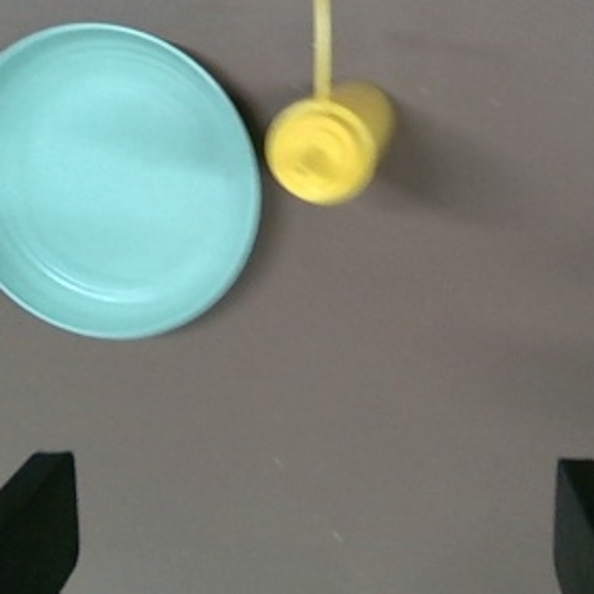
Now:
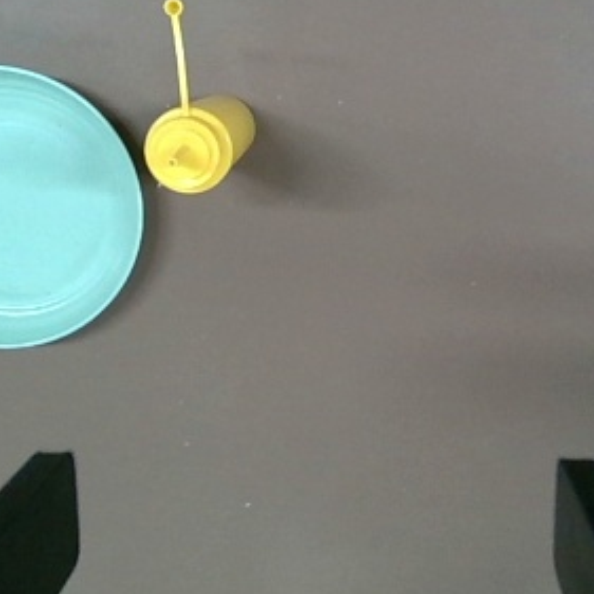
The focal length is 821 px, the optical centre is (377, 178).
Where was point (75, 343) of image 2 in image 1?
[171, 337]
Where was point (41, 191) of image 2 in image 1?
[150, 168]
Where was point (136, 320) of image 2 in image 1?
[239, 320]
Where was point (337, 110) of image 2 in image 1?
[489, 110]
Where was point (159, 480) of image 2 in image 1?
[247, 495]
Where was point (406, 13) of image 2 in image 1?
[585, 4]
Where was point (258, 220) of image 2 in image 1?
[386, 226]
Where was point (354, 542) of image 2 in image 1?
[452, 592]
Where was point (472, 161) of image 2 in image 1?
out of view
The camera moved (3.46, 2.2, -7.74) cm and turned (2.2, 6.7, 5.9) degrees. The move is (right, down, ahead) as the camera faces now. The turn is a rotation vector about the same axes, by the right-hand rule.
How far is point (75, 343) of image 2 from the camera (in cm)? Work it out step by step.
In image 1: (171, 337)
Lens distortion: small
With the camera's turn undone = (171, 337) rotated by (-2.2, -6.7, -5.9) degrees = (83, 403)
Disparity in y = 403 - 343 = 60 px
Pixels from centre = 403 - 178 = 225 px
Depth = (focal length * move down - pixels from centre * move ahead) / disparity = (821 * 2.2 - 225 * (-7.74)) / 60 = (1806.2 - (-1741.5)) / 60 = 3547.7 / 60 = 59.1 cm
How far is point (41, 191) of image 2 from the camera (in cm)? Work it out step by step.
In image 1: (150, 168)
Lens distortion: small
With the camera's turn undone = (150, 168) rotated by (-2.2, -6.7, -5.9) degrees = (44, 229)
Disparity in y = 229 - 191 = 38 px
Pixels from centre = 229 - 178 = 51 px
Depth = (focal length * move down - pixels from centre * move ahead) / disparity = (821 * 2.2 - 51 * (-7.74)) / 38 = (1806.2 - (-394.74)) / 38 = 2200.94 / 38 = 57.9 cm
